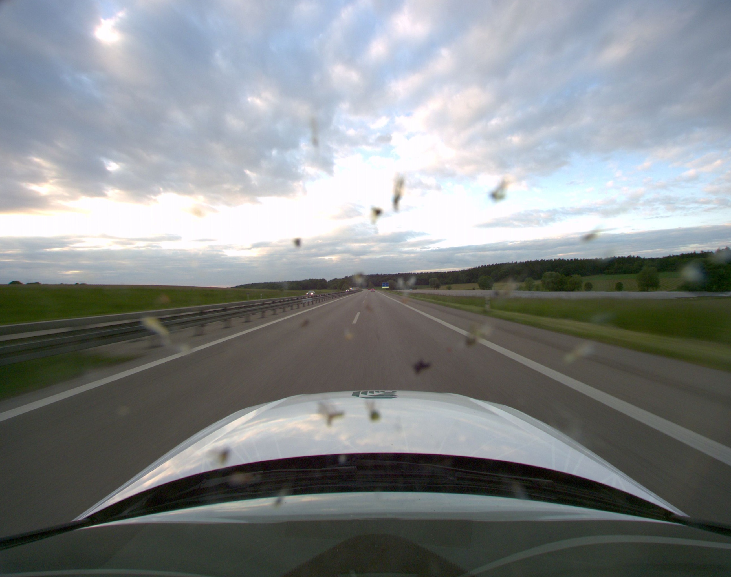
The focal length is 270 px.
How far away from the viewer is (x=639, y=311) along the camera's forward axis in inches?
333

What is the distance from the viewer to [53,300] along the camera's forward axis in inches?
973

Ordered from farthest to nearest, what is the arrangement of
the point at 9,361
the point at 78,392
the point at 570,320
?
the point at 570,320, the point at 9,361, the point at 78,392

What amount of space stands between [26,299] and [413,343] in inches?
1331

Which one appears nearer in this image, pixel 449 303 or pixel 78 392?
pixel 78 392

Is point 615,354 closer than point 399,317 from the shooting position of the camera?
Yes

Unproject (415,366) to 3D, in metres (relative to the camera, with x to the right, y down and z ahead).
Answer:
(0.88, 1.55, 5.36)

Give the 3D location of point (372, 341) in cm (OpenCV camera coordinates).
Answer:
(5, 159, 804)

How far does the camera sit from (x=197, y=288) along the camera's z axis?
178ft

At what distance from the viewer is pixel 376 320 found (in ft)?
43.8

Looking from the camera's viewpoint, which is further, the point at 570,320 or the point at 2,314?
the point at 2,314

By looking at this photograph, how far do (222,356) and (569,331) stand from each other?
1023cm

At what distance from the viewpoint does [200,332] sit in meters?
11.5

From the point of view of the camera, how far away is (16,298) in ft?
74.3

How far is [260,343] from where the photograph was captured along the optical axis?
26.4 feet

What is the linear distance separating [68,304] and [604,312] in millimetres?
38637

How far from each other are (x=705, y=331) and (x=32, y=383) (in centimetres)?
1445

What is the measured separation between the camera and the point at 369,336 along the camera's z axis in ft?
29.3

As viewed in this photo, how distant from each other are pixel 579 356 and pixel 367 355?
453 cm

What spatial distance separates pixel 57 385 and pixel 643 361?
10.9m

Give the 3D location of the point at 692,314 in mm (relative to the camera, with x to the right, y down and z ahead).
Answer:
(8541, 728, 7250)

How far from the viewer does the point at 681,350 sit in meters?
5.84

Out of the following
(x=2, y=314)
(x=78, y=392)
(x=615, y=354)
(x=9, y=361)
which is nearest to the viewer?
(x=78, y=392)
